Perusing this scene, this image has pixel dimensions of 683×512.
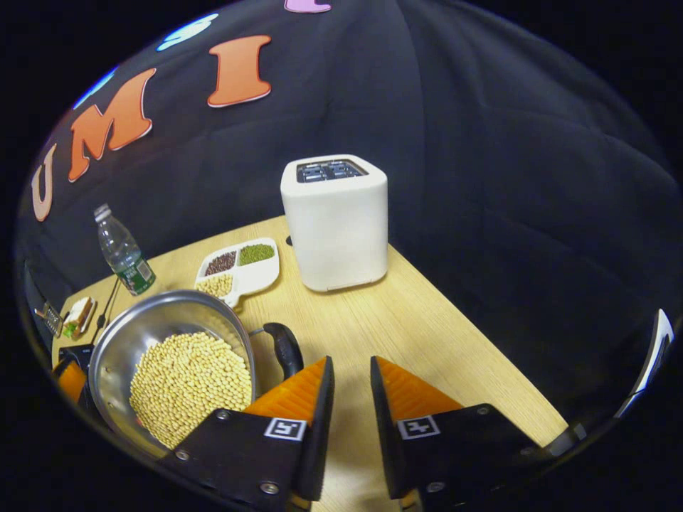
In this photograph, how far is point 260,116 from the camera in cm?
45.1

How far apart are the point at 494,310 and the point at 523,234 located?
0.920 feet

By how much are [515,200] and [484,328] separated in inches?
17.92

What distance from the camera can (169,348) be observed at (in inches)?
8.24

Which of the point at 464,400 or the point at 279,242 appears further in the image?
the point at 279,242

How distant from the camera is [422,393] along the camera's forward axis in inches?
3.37

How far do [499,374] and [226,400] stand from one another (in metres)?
0.274

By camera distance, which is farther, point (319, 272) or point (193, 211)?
point (193, 211)

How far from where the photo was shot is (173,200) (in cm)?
46.9

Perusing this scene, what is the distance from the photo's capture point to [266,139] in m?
0.499

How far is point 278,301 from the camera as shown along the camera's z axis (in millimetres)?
296

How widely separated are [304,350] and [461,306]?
63.0 centimetres

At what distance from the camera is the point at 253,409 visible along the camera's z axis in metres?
0.075

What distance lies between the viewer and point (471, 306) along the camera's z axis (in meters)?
0.634

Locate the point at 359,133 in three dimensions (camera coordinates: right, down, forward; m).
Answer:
(0.051, -0.417, 0.584)

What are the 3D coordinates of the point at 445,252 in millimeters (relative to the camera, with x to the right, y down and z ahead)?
(338, -13, 685)

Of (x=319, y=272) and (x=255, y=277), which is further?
(x=255, y=277)

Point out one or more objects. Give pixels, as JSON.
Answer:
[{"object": "pot", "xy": [155, 320]}]
